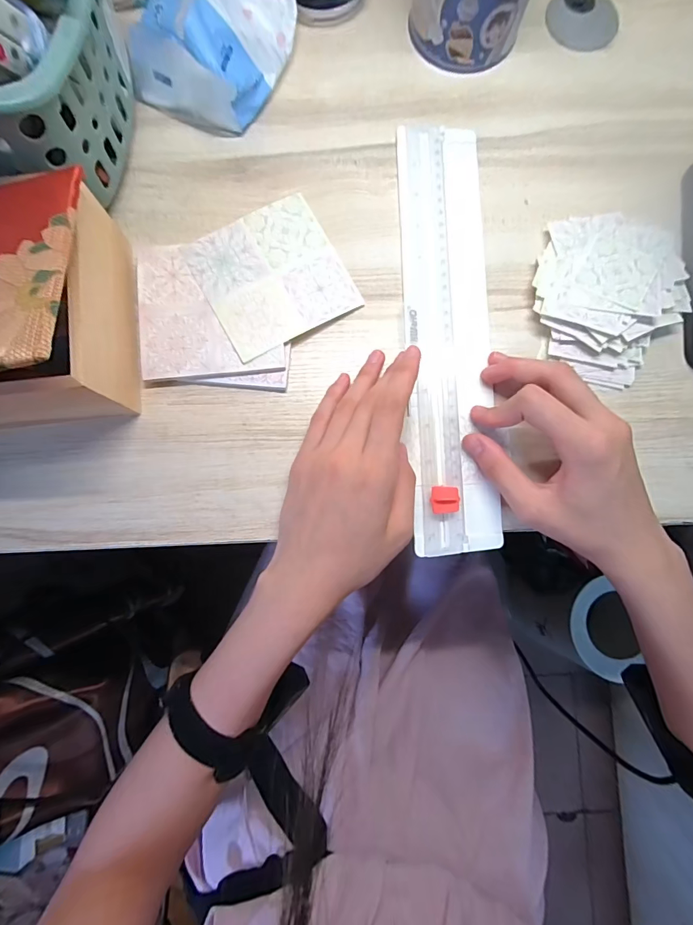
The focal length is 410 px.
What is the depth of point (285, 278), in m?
0.295
